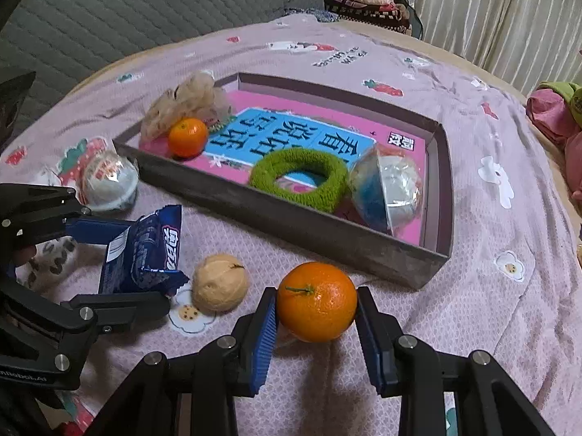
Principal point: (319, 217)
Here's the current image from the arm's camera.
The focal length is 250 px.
Compute the position of the green scrunchie relative to the camera in inches. Axis convention: x right, y down, z forward.
(-1.3, -2.0, 7.4)
